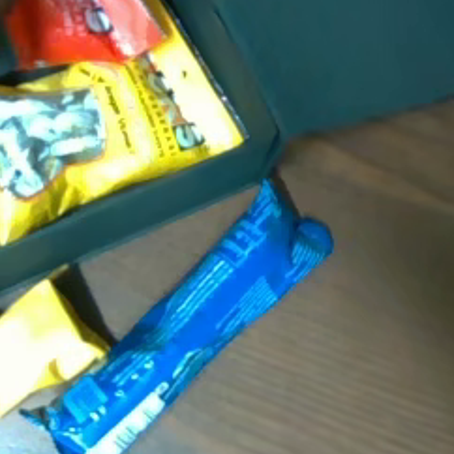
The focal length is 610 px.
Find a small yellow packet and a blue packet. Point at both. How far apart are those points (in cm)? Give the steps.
Small yellow packet: at (21, 353), depth ~ 30.4 cm
Blue packet: at (276, 246), depth ~ 31.8 cm
Gap across the image ~ 13.9 cm
Depth gap = 31.8 - 30.4 = 1.4 cm
Straight-line distance = sqrt(gap across the image**2 + depth gap**2) = sqrt(13.9**2 + 1.4**2) = 14.0 cm
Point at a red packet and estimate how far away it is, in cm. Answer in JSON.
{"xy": [79, 19], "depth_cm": 32.9}
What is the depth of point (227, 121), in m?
0.35
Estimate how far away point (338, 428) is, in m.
0.34
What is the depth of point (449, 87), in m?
0.39
